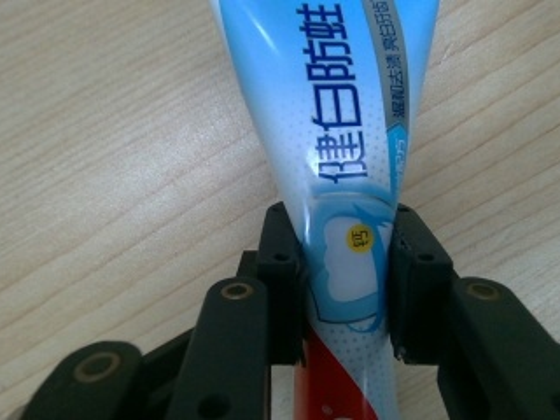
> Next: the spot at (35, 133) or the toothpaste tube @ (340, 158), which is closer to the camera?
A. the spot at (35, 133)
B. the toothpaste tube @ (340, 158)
B
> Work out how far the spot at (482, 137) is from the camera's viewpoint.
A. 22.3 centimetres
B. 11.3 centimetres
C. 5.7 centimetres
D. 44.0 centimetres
B
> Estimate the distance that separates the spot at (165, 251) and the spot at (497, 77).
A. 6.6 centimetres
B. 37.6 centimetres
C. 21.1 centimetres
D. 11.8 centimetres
D
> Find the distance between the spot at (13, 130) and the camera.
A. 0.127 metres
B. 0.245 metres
A
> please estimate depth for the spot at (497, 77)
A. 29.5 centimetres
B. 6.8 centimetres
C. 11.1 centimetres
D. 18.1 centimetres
C
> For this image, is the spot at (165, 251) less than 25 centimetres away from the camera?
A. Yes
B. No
A
